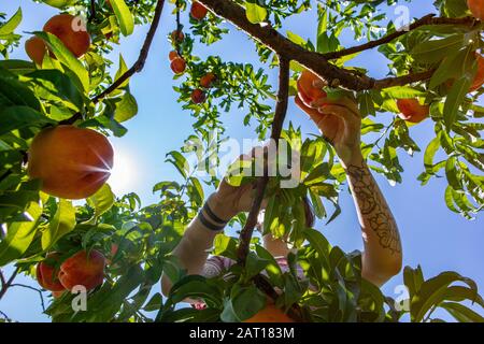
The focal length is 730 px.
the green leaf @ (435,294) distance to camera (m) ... 1.22
